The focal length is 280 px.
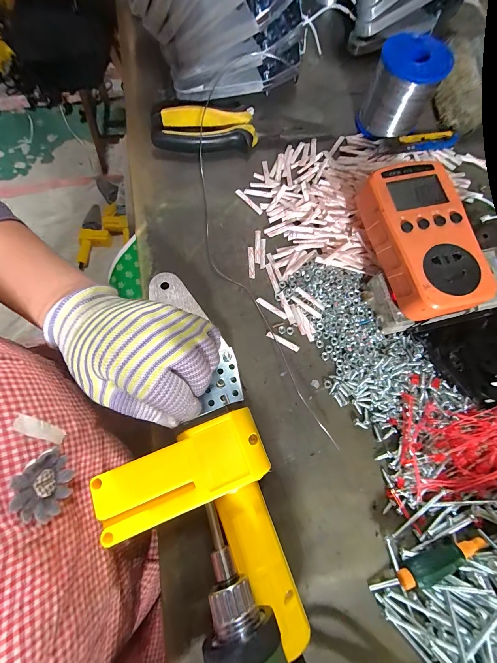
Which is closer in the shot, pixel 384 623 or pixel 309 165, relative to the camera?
pixel 384 623

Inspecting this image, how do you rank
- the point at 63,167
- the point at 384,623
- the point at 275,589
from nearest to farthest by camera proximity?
the point at 275,589
the point at 384,623
the point at 63,167

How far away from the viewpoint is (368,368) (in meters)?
0.247

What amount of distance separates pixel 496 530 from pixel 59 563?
0.304m

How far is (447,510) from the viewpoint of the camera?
0.223 metres

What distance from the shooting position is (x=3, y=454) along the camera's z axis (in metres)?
0.149

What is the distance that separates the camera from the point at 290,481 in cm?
23.0

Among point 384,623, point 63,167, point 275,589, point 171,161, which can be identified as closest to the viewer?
point 275,589

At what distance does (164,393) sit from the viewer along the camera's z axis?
6.43 inches

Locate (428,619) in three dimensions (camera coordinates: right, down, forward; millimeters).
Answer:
(136, 218, 210)

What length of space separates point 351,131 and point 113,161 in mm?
1156

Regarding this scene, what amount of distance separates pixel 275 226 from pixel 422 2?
30.8 centimetres

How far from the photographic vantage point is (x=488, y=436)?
0.705ft

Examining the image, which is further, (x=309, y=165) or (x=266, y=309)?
(x=309, y=165)

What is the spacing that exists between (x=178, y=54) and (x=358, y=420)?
39.0cm

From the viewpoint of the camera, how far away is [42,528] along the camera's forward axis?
0.490ft

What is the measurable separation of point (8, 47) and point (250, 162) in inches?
61.15

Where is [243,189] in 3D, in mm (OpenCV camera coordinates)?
(-5, -148, 288)

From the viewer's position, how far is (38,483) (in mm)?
153

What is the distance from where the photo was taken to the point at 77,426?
19.4 centimetres

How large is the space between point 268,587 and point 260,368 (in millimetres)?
148

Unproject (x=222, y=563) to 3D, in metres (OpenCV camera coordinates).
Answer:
(-0.016, 0.137, 0.164)

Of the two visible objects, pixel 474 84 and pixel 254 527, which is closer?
pixel 254 527
